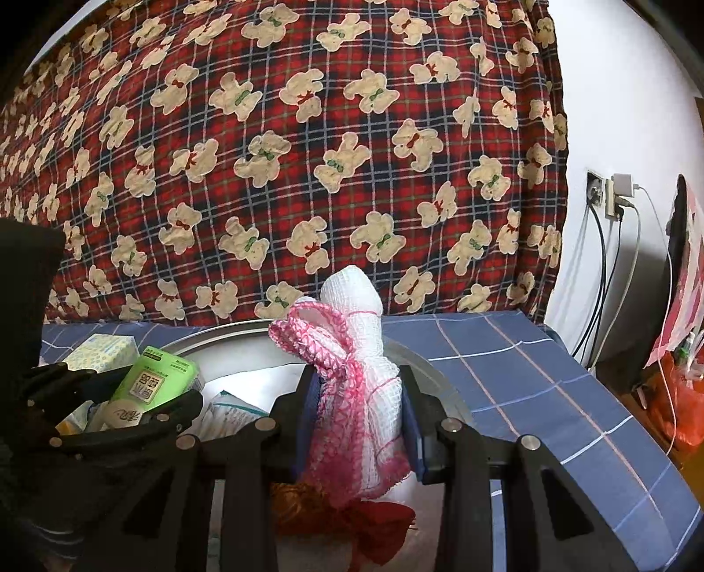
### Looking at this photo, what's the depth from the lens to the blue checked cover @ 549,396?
23.1 cm.

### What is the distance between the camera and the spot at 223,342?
25.0 cm.

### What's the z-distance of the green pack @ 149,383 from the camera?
12.9 cm.

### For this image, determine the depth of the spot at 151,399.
12.1 cm.

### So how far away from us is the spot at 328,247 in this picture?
36.9 cm.

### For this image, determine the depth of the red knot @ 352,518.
9.9 cm.

